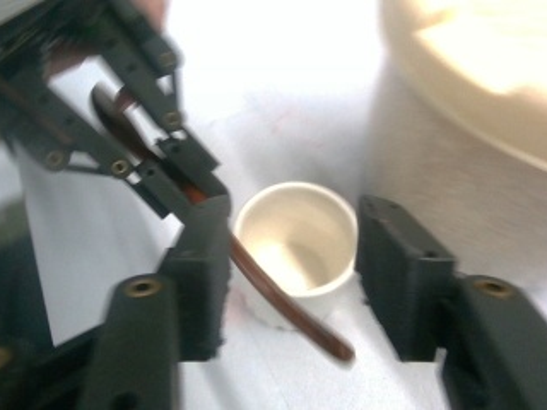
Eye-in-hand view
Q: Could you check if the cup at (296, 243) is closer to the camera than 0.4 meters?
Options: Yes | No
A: Yes
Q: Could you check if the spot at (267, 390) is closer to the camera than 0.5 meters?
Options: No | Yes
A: Yes
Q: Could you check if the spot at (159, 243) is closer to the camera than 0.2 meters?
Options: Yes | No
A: No
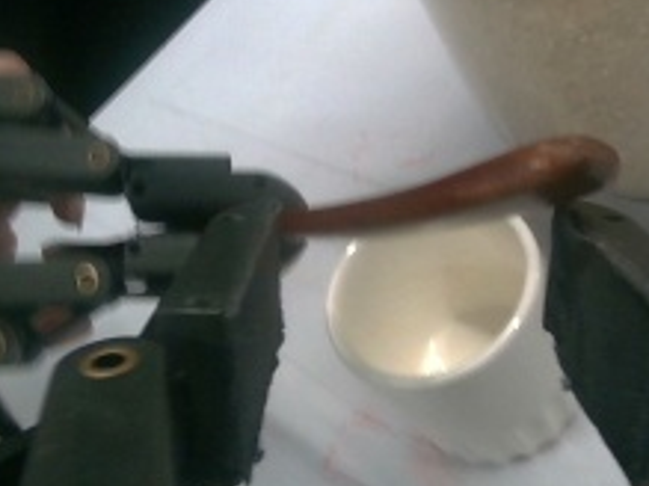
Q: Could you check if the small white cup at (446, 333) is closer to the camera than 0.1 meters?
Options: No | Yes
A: No
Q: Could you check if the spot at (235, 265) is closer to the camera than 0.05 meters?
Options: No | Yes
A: No
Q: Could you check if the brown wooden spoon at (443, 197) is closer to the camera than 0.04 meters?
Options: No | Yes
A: No
